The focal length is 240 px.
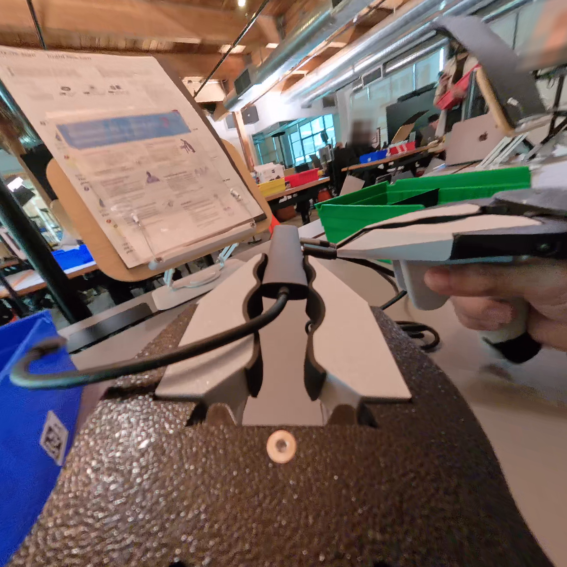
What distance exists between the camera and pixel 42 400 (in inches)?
8.08

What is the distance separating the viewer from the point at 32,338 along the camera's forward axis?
0.731ft

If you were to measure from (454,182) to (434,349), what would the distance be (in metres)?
0.38

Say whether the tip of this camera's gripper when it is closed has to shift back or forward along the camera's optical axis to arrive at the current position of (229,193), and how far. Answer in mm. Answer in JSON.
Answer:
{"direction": "forward", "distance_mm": 346}

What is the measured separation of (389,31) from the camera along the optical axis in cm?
467.2

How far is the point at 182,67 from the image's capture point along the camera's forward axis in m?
4.64

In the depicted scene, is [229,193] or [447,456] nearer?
[447,456]

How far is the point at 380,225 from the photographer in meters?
0.17

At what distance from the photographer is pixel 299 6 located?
13.314 ft

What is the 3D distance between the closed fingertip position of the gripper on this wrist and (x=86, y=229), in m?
0.38

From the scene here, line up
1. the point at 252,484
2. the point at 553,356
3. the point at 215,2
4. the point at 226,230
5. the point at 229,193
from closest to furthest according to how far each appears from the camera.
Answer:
the point at 252,484 → the point at 553,356 → the point at 226,230 → the point at 229,193 → the point at 215,2

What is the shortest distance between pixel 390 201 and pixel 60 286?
920mm

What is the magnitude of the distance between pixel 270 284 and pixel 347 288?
3.4 centimetres

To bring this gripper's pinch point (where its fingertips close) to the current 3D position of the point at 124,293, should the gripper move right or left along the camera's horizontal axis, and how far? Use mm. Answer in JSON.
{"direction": "left", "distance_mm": 1177}

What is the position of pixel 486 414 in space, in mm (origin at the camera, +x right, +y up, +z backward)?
(139, -90, -163)

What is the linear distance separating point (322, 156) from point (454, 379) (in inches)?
219.60

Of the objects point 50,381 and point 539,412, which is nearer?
point 50,381

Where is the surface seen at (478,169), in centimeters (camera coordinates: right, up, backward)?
(72.3, 42.2, -88.2)

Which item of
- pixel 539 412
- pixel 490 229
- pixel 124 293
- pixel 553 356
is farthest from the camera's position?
pixel 124 293

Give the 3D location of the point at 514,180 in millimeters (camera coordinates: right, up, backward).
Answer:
(358, 159, -369)

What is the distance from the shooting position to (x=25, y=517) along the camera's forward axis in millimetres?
140

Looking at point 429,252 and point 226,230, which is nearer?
point 429,252

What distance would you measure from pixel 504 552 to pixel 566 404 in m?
0.20

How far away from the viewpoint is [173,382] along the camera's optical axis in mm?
67

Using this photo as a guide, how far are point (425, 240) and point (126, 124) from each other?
553 millimetres

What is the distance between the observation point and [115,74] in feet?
1.55

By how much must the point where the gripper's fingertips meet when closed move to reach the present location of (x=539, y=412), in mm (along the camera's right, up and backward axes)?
(168, -100, -4)
